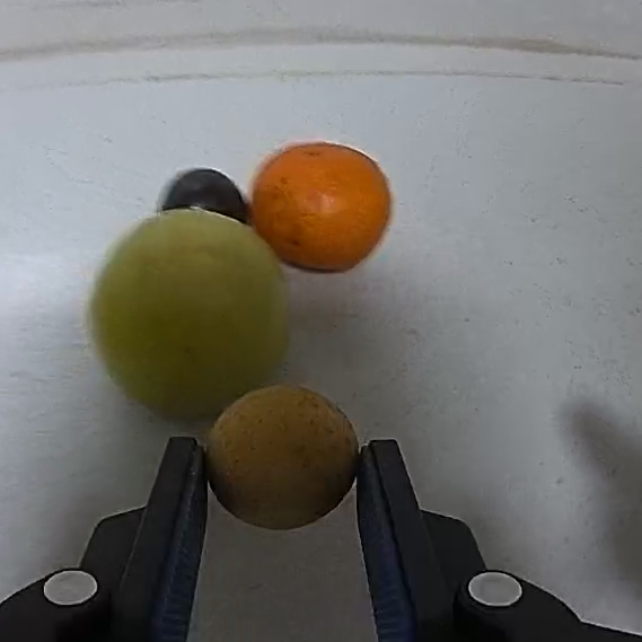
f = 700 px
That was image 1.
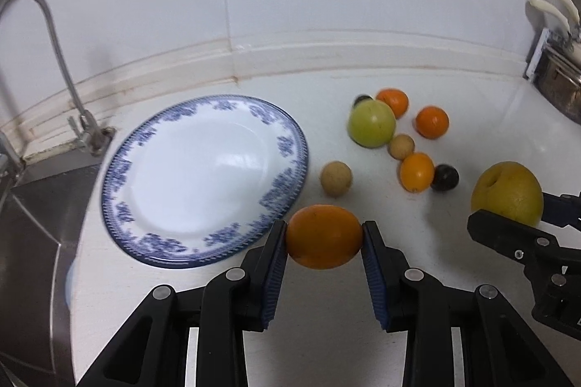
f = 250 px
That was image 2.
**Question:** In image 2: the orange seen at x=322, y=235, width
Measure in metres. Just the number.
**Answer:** 0.035

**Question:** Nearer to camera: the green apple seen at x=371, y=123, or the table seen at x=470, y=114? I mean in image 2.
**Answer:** green apple

